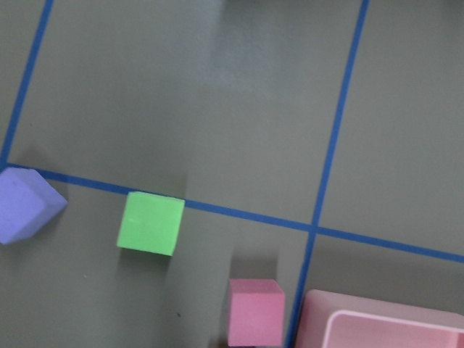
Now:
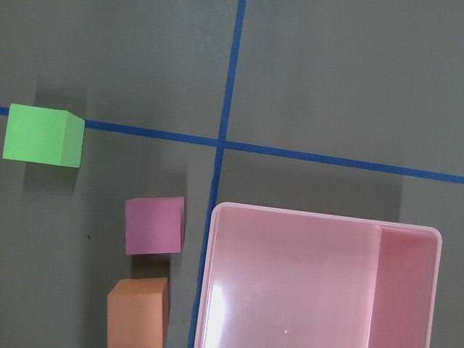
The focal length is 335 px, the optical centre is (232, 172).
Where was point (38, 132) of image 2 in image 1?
[154, 221]
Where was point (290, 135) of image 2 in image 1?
[379, 224]
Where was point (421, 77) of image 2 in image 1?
out of view
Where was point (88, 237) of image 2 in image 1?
[180, 315]
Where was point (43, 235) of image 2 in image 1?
[136, 311]
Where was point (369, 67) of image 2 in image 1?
[457, 161]
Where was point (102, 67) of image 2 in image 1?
[204, 148]
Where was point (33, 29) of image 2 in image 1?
[140, 107]
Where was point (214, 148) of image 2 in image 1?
[307, 233]
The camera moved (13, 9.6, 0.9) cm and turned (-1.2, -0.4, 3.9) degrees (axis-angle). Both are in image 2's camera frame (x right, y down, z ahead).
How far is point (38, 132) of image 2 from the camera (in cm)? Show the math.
In image 1: (154, 221)
Lens distortion: small
With the camera's turn undone = (154, 221) rotated by (1.2, 0.4, -3.9) degrees = (160, 219)
Parallax in x = 160 − 38 = 122 px
Pixels from centre = 160 − 232 = -72 px
Depth = (focal length × move right − pixels from centre × move ahead) / parallax = (335 × 13 − (-72) × 0.9) / 122 = (4355 − (-64.8)) / 122 = 4419.8 / 122 = 36.2 cm
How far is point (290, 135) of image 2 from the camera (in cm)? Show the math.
In image 1: (379, 224)
Lens distortion: small
With the camera's turn undone = (379, 224) rotated by (1.2, 0.4, -3.9) degrees = (384, 207)
Parallax in x = 384 − 290 = 94 px
Pixels from centre = 384 − 232 = 152 px
Depth = (focal length × move right − pixels from centre × move ahead) / parallax = (335 × 13 − 152 × 0.9) / 94 = (4355 − 136.8) / 94 = 4218.2 / 94 = 44.9 cm
